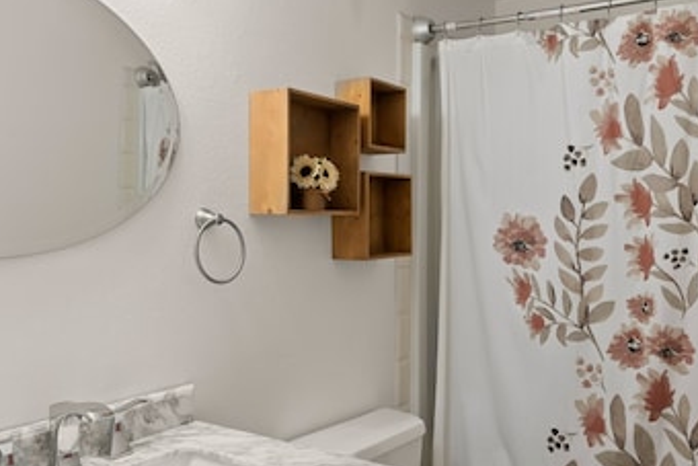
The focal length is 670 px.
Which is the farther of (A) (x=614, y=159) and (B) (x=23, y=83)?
(A) (x=614, y=159)

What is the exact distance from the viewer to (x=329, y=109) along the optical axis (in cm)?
191

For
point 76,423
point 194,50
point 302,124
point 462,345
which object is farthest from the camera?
point 462,345

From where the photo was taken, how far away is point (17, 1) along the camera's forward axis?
4.07 ft

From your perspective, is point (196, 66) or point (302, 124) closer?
point (196, 66)

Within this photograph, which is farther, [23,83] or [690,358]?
[690,358]

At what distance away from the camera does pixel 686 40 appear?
5.96 ft

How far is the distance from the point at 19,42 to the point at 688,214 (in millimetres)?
1667

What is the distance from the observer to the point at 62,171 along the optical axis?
4.32 ft

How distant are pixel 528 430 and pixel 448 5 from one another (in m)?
1.56

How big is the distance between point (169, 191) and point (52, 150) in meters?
0.27

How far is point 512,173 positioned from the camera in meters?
2.12

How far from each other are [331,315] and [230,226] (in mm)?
479

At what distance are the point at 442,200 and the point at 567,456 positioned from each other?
898 mm

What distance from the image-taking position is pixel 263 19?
1739mm

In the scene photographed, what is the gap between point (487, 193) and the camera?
7.13 ft

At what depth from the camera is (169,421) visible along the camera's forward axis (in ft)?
4.81

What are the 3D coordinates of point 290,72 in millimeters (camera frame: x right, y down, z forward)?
(-154, -433, 1824)

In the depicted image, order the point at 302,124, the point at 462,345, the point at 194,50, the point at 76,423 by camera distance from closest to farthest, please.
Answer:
1. the point at 76,423
2. the point at 194,50
3. the point at 302,124
4. the point at 462,345

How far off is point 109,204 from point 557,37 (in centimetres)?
141

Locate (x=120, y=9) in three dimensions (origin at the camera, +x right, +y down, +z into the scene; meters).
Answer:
(-0.46, -0.46, 1.40)

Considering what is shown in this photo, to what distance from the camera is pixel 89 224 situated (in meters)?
1.35

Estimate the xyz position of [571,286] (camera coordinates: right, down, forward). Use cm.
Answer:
(68, 16, 200)
